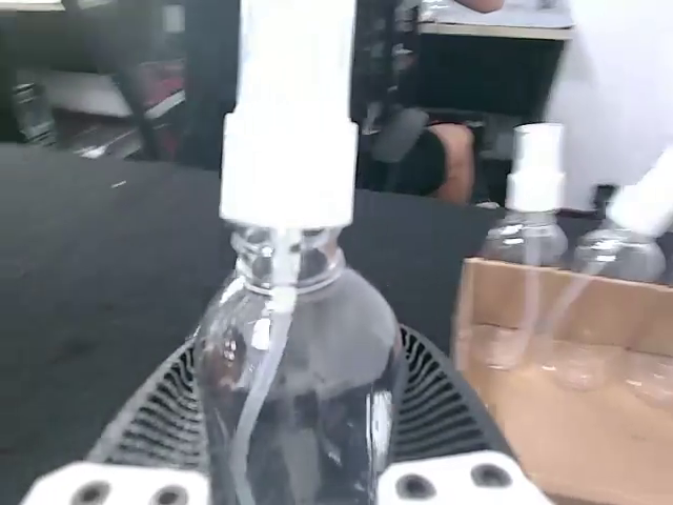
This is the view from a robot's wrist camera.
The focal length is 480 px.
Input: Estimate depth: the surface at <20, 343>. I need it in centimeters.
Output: Roughly 30.7 centimeters
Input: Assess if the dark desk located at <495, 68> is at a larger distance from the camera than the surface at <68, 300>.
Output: Yes
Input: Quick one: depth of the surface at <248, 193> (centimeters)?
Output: Roughly 8.2 centimeters
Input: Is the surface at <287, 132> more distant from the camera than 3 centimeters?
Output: Yes
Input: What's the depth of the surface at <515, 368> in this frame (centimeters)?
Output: Roughly 28.3 centimeters
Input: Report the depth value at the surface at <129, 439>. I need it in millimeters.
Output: Roughly 86 millimeters
